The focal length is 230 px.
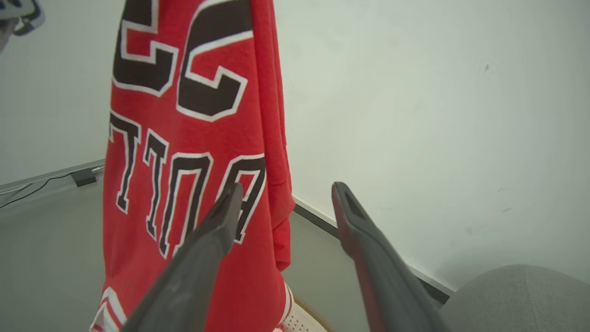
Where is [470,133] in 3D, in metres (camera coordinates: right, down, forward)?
(0.390, -0.110, 0.489)

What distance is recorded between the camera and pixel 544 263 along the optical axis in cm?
47.0

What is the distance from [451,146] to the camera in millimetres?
519

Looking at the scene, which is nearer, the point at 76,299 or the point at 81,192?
the point at 76,299

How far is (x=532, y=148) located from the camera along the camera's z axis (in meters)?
0.43

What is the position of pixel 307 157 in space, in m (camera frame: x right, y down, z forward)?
(0.044, -0.088, 0.779)

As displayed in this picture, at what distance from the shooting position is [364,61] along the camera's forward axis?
0.57 metres

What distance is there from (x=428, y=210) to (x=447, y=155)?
0.498 feet

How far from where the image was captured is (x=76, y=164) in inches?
25.05

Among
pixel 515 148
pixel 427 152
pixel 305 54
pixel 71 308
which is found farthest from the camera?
pixel 305 54

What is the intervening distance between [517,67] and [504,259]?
0.42m

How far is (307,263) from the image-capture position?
2.359ft

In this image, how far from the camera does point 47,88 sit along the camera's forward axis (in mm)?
526

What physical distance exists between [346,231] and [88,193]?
77.5 cm

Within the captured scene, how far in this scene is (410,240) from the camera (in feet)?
2.12

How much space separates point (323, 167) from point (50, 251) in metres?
0.71

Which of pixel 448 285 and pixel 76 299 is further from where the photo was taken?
pixel 448 285

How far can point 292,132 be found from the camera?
0.78 meters

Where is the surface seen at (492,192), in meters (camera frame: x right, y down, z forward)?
(0.448, 0.022, 0.496)

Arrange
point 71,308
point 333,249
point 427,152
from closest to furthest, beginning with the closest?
1. point 71,308
2. point 427,152
3. point 333,249

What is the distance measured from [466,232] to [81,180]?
1.03 metres

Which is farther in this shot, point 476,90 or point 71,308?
point 476,90

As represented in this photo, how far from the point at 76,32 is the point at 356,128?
0.75 m
